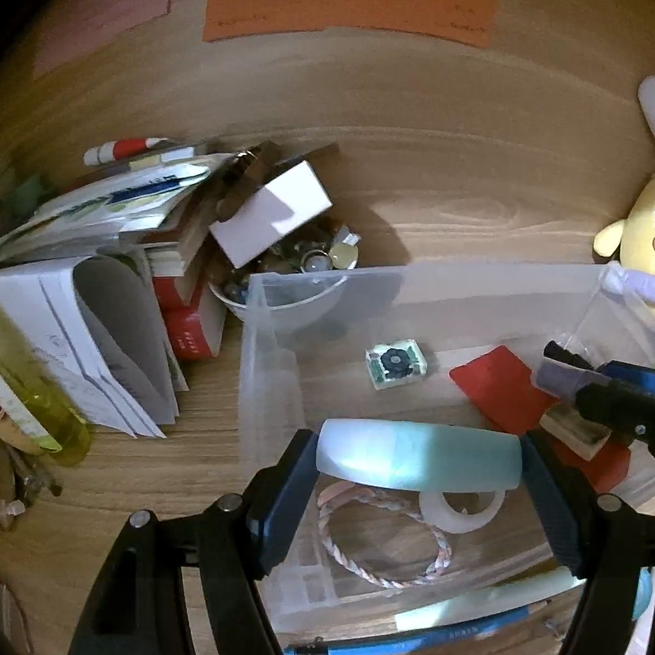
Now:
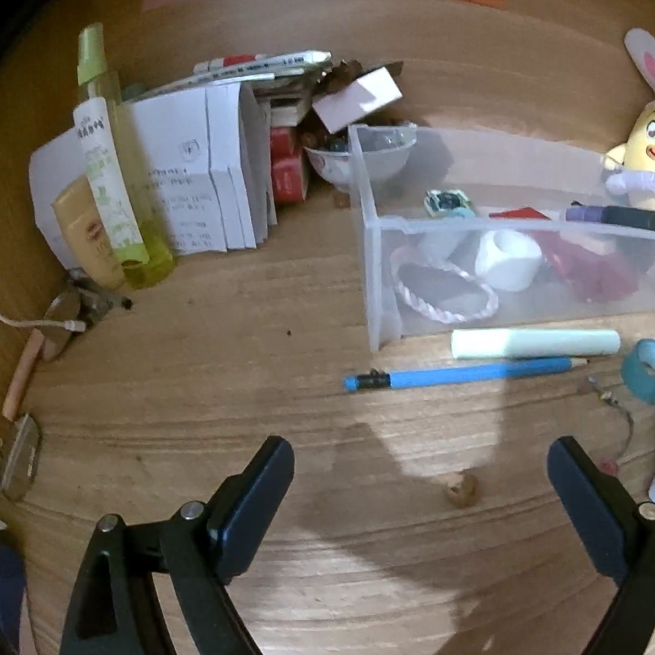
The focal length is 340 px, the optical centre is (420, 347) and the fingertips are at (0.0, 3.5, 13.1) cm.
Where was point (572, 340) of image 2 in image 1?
[532, 590]
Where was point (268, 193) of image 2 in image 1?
[170, 358]
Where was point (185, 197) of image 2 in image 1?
[75, 382]
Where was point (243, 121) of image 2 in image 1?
[98, 312]
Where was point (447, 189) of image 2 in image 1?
[396, 339]
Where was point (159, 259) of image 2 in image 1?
[73, 432]
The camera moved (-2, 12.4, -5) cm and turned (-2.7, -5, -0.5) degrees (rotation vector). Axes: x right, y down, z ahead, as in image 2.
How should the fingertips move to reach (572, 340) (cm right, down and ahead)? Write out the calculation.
In image 1: (532, 590)
Lens distortion: too large to triangulate
Depth by eye ≈ 18.4 cm
Right of the camera ≈ 8.9 cm
Down from the camera ≈ -0.4 cm
From the fingertips = (right, down, depth) − fingertips = (8.9, -0.4, 18.4) − (0.0, 3.5, 13.1) = (8.9, -3.9, 5.3) cm
Would closing now pinch that exact spot? no
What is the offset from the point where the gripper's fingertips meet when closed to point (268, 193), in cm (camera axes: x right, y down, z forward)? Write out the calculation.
In image 1: (170, 358)
Lens distortion: too large to triangulate
Depth by eye ≈ 23.8 cm
Right of the camera ≈ -12.4 cm
Down from the camera ≈ -12.6 cm
From the fingertips = (right, down, depth) − fingertips = (-12.4, -12.6, 23.8) − (0.0, 3.5, 13.1) = (-12.4, -16.1, 10.7) cm
Would closing now pinch that exact spot? no
